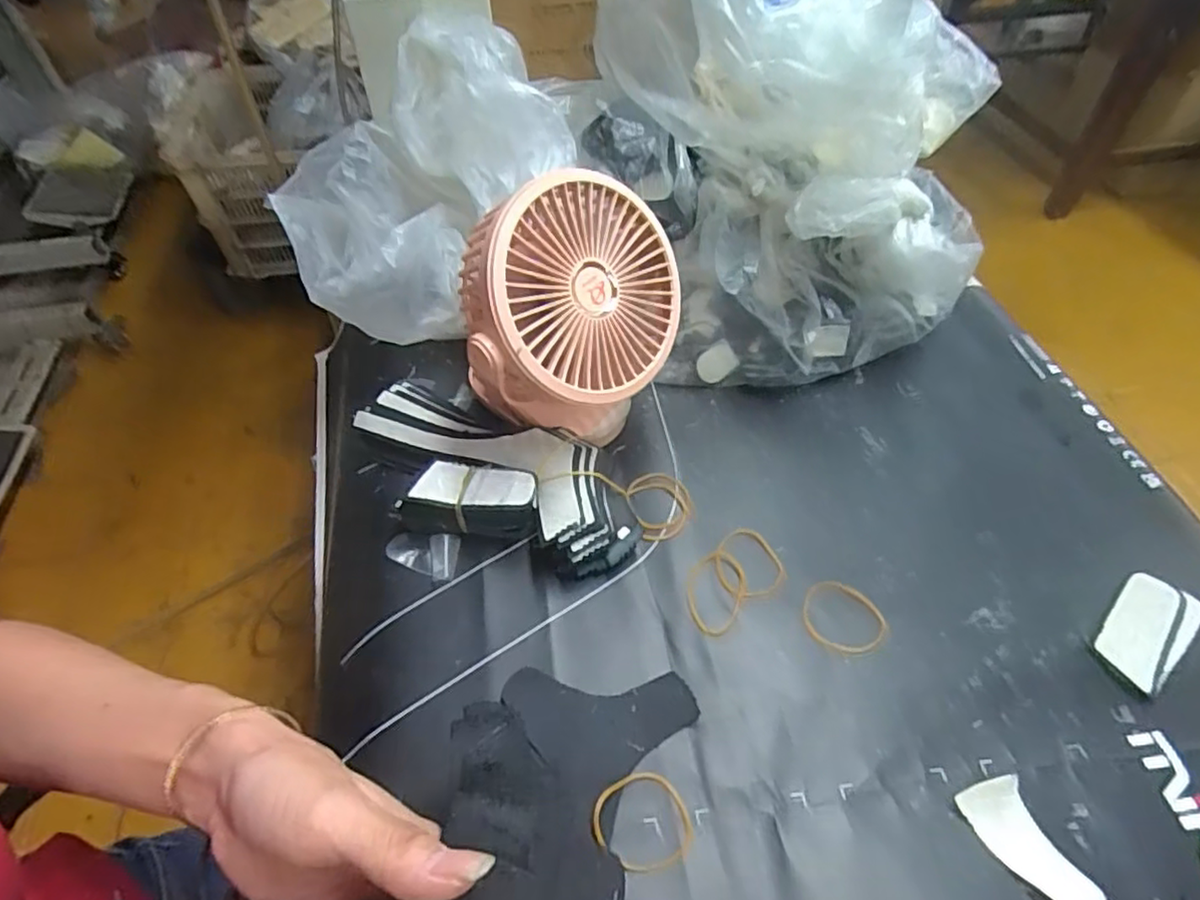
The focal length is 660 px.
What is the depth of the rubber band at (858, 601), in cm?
36.3
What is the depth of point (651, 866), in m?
0.30
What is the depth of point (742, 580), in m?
0.39
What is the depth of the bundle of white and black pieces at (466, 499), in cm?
39.9
